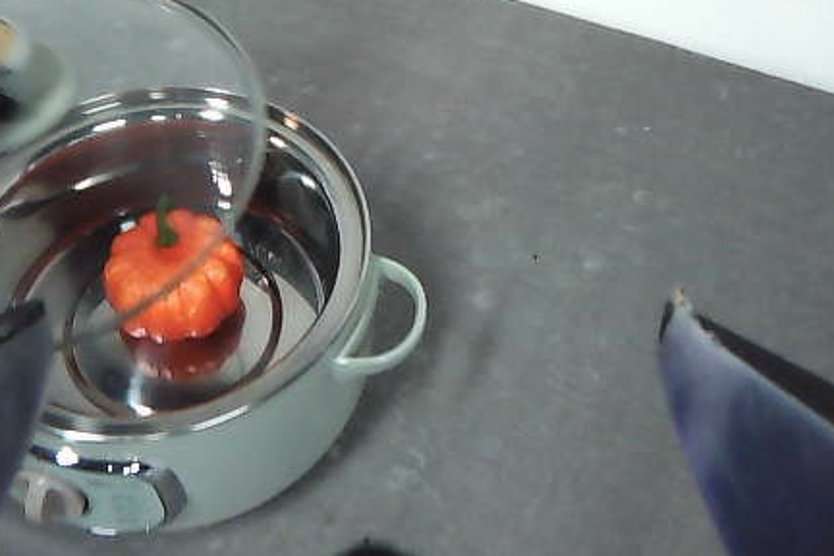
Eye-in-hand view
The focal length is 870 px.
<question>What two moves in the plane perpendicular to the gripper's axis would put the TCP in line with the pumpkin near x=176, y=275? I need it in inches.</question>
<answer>The in-plane displacement from the gripper axis to the pumpkin near x=176, y=275 amounts to 4.0 in to the left and 6.5 in down.</answer>
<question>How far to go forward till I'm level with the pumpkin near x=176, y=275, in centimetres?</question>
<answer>The pumpkin near x=176, y=275: 31.2 cm.</answer>
